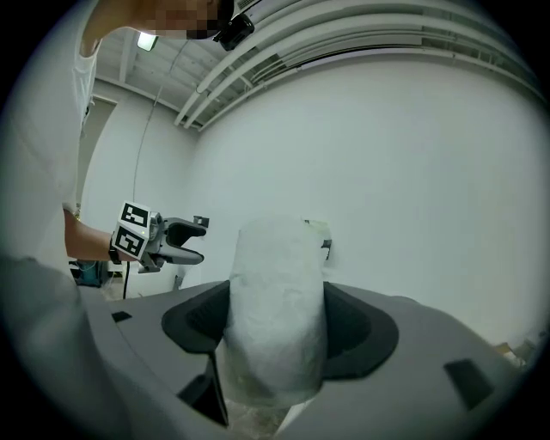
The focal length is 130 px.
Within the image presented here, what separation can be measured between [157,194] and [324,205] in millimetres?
2424

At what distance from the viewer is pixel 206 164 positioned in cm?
157.0

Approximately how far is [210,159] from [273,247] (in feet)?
6.06

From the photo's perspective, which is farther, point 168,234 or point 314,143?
point 314,143

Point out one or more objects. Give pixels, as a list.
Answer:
- new roll (277,309)

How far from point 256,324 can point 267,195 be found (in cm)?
81.4

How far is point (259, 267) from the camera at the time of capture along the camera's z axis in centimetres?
8.0

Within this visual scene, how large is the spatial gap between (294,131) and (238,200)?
66.3cm

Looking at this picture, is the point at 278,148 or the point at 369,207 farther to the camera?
the point at 278,148

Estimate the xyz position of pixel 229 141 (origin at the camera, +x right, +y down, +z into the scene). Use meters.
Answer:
(-0.542, -0.888, 1.310)

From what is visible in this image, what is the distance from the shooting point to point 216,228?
1164 mm

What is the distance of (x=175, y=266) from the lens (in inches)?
52.29

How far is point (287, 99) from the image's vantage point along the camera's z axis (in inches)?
34.87

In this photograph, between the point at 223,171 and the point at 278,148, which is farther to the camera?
the point at 223,171

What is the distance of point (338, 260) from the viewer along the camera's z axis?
546mm

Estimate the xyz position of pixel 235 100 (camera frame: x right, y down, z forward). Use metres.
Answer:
(-0.525, -1.540, 1.292)

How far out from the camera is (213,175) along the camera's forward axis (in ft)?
4.52

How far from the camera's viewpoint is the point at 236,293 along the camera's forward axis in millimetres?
76
